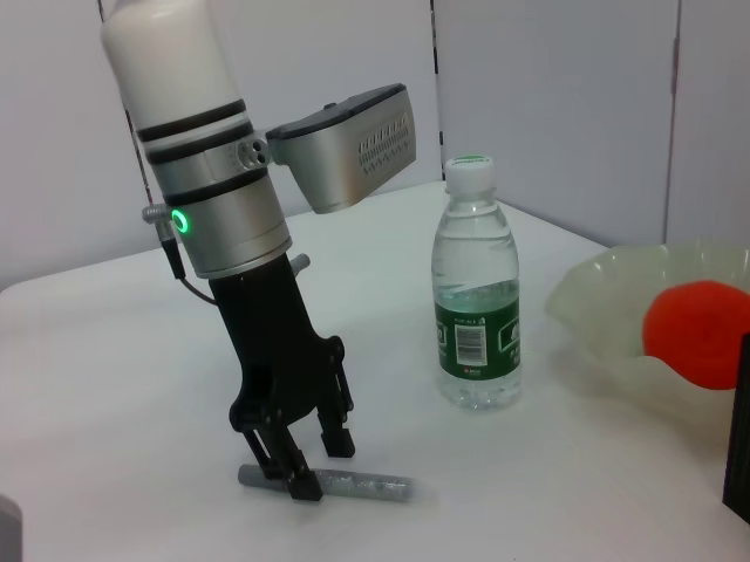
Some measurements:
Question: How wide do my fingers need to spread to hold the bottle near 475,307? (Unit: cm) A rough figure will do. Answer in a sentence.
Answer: A grasp on the bottle near 475,307 requires a jaw opening of about 6 centimeters.

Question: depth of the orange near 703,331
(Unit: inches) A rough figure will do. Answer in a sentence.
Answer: In camera coordinates, the orange near 703,331 has a depth of 19 inches.

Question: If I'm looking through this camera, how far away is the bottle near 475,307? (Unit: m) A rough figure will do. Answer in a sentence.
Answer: The bottle near 475,307 appears at a camera distance of 0.47 meters.

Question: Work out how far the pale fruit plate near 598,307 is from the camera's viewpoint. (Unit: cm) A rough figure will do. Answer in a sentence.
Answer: From the viewpoint of this photo, the pale fruit plate near 598,307 is 57 centimeters away.

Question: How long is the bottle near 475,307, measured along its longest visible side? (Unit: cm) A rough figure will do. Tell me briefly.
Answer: Lengthwise, the bottle near 475,307 comes in at around 18 centimeters.

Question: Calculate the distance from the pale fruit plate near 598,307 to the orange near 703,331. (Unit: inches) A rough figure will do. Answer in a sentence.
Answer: The estimated distance from the orange near 703,331 to the pale fruit plate near 598,307 is 4 inches.

